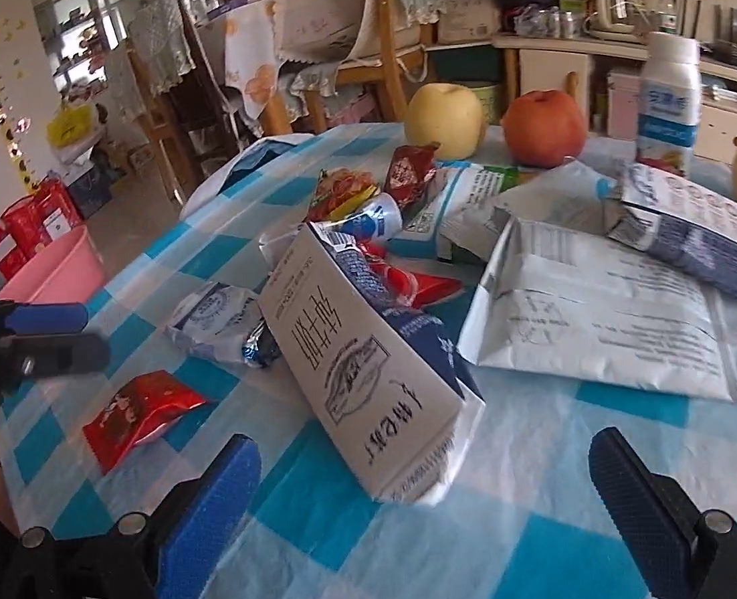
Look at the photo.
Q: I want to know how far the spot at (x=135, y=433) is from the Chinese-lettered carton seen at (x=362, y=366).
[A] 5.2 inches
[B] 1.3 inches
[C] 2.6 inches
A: A
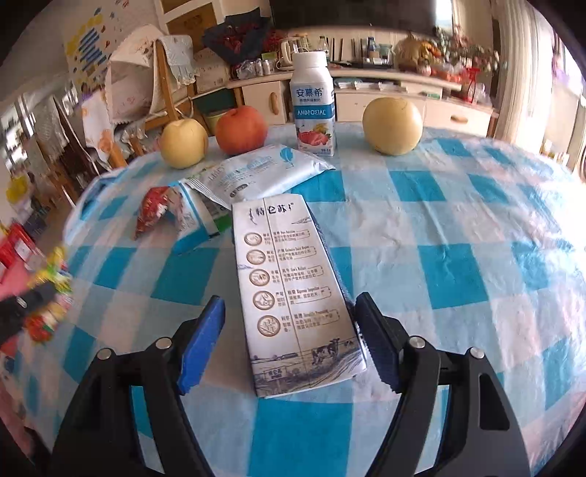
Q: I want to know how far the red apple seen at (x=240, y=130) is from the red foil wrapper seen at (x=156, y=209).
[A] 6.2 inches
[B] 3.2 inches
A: A
